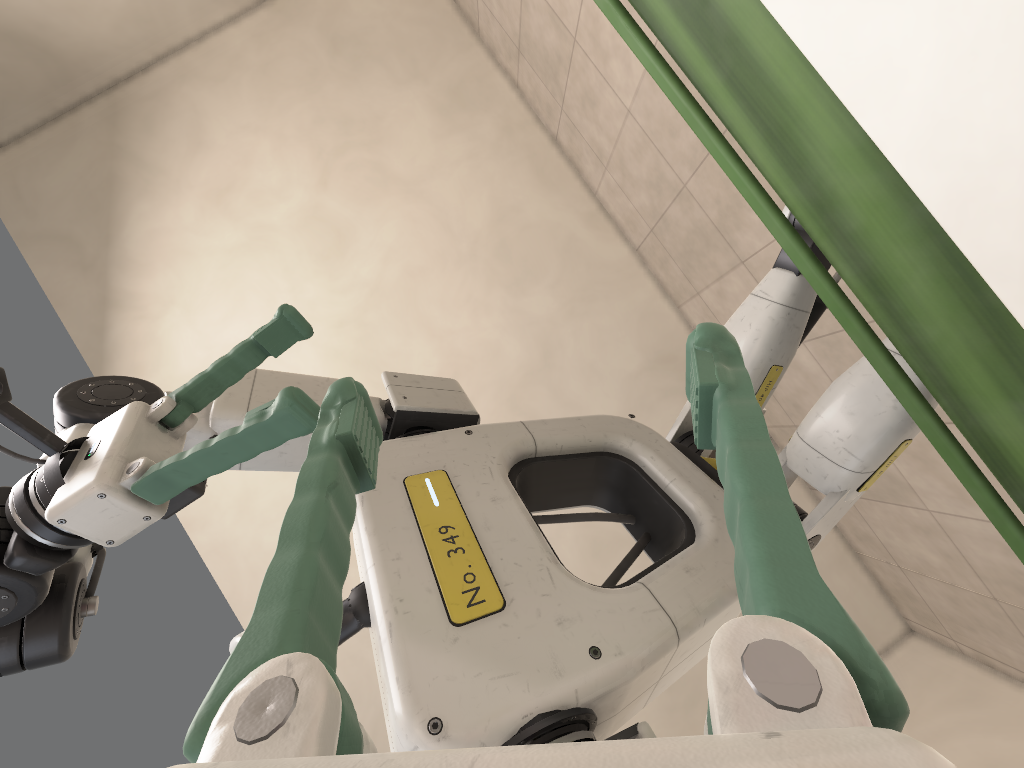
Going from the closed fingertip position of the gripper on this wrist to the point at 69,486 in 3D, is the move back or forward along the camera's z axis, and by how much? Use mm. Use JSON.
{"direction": "forward", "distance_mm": 95}

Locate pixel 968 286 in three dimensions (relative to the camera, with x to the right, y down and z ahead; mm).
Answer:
(325, -70, 309)

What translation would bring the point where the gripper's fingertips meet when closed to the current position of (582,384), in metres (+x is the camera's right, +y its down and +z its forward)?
(0.342, 0.002, 1.956)

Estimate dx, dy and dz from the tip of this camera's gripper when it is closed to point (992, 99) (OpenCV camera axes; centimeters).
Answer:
(26.4, -16.0, 6.6)

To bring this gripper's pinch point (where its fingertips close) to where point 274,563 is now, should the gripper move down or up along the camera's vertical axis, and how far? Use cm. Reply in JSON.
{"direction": "down", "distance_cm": 4.0}

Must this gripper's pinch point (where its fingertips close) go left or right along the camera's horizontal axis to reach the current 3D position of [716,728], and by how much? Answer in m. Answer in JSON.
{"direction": "right", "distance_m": 0.021}

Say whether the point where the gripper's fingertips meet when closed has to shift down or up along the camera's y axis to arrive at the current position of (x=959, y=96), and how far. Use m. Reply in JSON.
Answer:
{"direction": "up", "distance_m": 0.169}

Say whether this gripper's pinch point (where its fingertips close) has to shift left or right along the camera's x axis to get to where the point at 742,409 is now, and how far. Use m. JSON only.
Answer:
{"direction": "right", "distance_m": 0.058}

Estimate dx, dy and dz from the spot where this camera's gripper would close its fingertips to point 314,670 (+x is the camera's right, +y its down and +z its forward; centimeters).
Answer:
(-3.8, 4.7, -10.5)

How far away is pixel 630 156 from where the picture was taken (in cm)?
180.7

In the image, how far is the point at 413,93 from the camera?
2281 millimetres

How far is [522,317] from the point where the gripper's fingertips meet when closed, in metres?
2.014

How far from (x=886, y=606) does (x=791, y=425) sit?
1.023 meters

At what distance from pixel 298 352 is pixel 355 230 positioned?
0.675m

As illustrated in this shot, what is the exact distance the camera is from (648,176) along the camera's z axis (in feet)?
5.845

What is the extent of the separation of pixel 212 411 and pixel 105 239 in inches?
94.09

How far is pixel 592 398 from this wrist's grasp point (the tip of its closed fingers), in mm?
1989

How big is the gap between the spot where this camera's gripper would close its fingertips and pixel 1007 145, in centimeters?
31.9

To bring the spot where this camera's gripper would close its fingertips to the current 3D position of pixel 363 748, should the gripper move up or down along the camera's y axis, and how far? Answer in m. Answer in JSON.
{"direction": "down", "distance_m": 0.065}

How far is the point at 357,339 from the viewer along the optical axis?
2.130m
